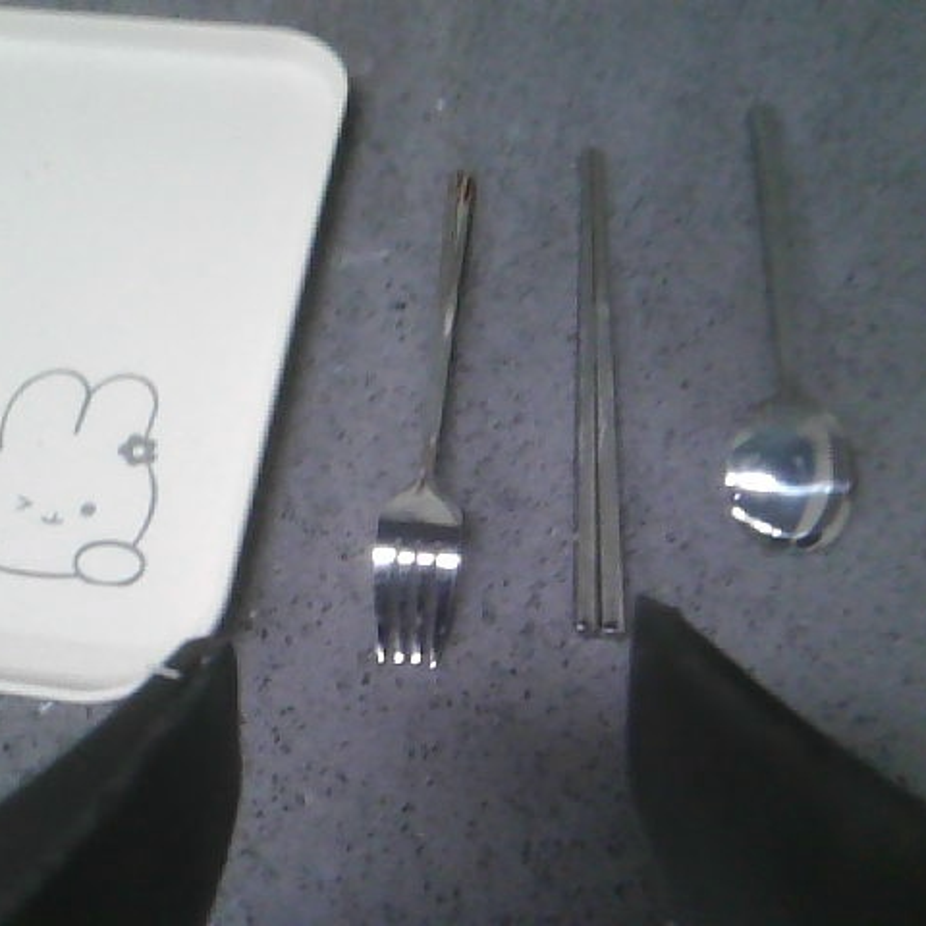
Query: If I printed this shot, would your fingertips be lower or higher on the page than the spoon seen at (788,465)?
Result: lower
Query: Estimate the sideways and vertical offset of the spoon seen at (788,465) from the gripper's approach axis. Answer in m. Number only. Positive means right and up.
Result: [0.11, -0.04]
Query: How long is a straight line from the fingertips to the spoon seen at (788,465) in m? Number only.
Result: 0.20
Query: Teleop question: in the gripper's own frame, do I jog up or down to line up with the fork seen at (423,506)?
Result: down
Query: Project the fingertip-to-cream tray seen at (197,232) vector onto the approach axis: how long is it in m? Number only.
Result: 0.24
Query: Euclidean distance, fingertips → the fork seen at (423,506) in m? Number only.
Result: 0.17
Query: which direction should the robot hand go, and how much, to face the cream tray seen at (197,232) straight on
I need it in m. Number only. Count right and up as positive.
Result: [-0.08, 0.02]
